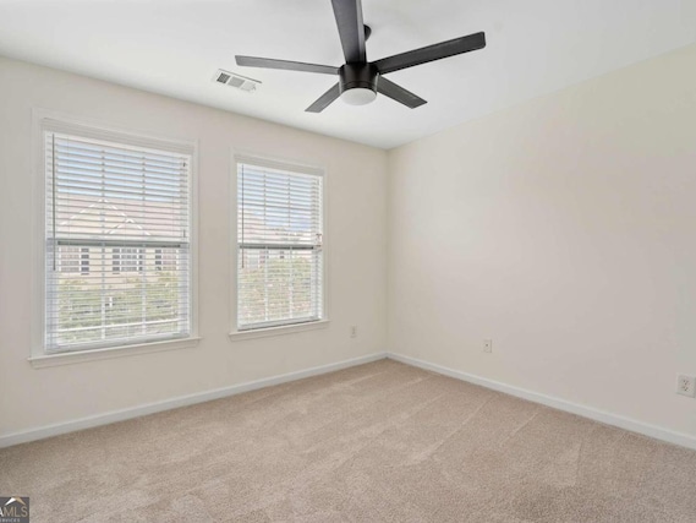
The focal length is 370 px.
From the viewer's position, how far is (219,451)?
7.59ft

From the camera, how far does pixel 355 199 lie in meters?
4.19

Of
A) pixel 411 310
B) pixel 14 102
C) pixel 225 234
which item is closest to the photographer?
pixel 14 102

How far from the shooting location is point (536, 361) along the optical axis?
312 cm

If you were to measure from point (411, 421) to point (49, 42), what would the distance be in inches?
136

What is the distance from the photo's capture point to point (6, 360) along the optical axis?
2351 millimetres

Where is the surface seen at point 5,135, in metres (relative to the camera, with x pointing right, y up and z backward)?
(-2.22, 0.82, -2.33)

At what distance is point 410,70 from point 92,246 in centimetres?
262

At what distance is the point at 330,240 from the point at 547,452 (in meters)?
2.62

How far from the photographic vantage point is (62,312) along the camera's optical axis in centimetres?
253

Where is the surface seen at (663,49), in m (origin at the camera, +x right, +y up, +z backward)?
(2.05, 1.37, -2.40)

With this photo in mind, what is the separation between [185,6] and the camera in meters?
1.93

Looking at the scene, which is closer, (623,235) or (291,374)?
(623,235)

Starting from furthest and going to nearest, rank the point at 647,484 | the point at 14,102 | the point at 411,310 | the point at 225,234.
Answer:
the point at 411,310, the point at 225,234, the point at 14,102, the point at 647,484

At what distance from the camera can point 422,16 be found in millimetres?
2032

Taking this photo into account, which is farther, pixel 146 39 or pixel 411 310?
pixel 411 310

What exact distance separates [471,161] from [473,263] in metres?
1.01

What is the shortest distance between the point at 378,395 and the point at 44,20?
3.45 metres

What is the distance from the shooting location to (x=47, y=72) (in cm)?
247

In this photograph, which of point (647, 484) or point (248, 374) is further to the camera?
point (248, 374)

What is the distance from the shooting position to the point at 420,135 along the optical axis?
13.0 feet

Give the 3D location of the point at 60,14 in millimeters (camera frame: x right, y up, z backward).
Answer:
(-1573, 1352, -1975)

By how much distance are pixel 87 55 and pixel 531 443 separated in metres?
3.85
